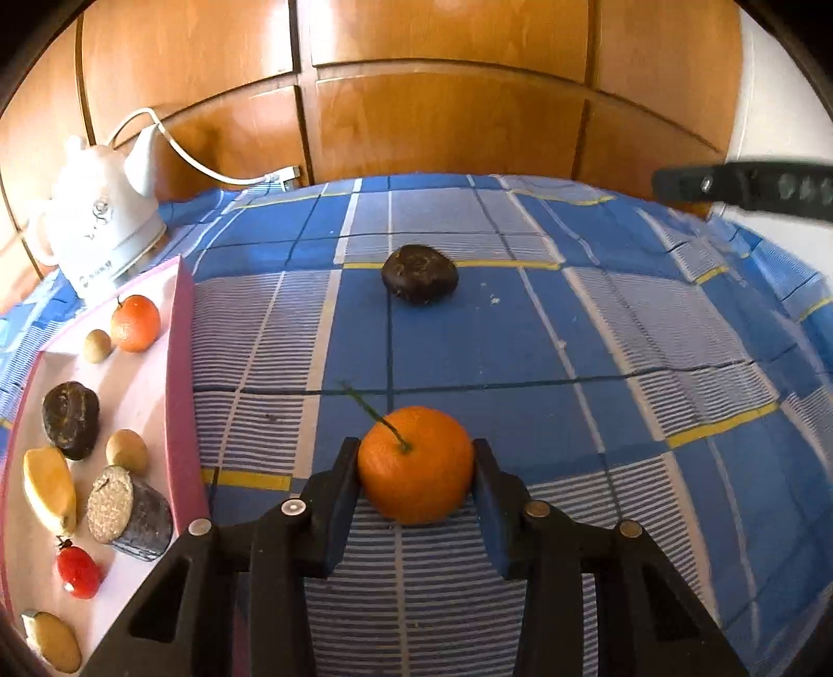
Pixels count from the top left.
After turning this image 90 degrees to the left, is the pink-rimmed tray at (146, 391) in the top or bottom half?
Bottom

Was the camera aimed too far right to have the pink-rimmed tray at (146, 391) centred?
Yes

